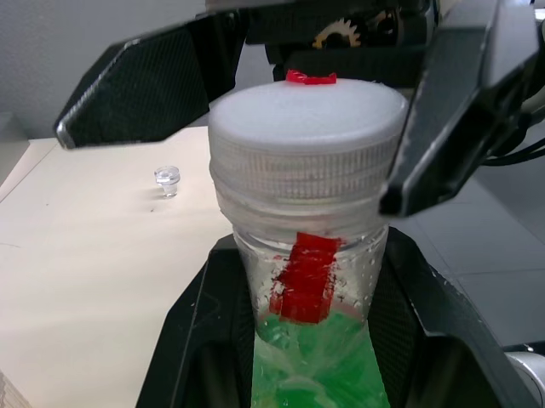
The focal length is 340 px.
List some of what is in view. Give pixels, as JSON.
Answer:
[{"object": "cap", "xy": [306, 137]}, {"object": "small clear stopper", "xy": [169, 178]}]

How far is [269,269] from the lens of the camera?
0.205 ft

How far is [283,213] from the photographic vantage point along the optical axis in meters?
0.054

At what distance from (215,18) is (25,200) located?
0.415m

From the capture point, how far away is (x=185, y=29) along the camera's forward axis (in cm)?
8.3

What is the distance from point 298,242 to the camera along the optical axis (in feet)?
0.186

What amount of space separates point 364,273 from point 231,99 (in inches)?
1.64

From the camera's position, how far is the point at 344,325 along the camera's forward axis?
0.069m

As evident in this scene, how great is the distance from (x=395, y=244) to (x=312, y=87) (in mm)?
37

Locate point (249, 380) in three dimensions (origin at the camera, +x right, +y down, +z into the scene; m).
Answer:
(-0.005, 0.034, 0.065)

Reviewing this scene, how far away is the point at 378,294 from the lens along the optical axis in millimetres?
69

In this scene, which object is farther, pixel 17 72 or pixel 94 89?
pixel 17 72

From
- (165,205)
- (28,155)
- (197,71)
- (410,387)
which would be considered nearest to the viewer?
(410,387)

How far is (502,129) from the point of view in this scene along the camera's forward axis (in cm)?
6.5

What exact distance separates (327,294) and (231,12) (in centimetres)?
8.4

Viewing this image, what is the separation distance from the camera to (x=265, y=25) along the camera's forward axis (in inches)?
4.02

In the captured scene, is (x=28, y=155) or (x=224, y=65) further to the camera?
(x=28, y=155)

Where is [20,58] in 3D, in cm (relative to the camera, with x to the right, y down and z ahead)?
(-42.2, -24.6, 55.5)
